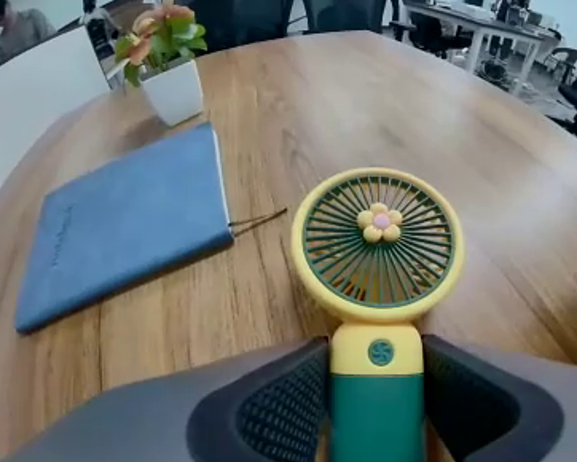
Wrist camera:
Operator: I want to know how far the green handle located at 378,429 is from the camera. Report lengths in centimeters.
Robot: 7.1
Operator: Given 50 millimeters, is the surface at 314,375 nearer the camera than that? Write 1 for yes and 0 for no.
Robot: 0
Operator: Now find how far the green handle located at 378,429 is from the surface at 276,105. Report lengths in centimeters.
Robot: 31.9
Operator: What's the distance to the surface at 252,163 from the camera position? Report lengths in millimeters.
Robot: 219
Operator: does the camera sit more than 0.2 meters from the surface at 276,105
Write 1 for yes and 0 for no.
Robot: 1
